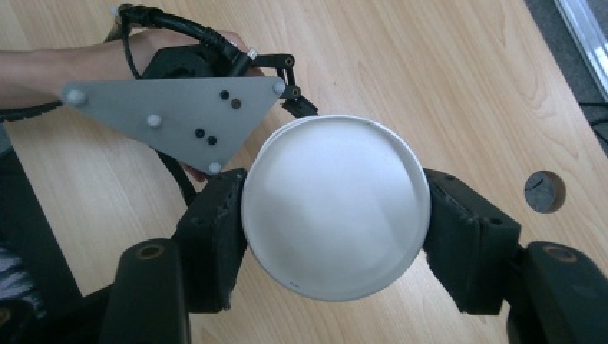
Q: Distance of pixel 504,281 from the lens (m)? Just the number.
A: 0.072
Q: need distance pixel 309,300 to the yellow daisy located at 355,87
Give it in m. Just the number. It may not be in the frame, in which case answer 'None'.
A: None
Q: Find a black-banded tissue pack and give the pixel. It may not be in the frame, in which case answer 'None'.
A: None
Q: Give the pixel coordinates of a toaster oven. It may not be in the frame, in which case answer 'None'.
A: None
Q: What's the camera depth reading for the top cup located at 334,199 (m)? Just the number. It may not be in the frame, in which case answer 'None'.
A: 0.090
